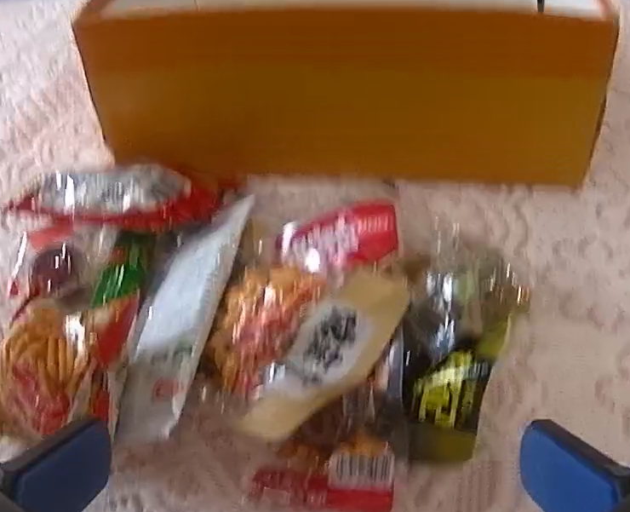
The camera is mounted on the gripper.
point 504,66 distance to camera	12 in.
depth at point 211,326	11 in.
measured depth of point 622,437	10 in.
which nearer point 52,323 or point 164,212	Point 52,323.
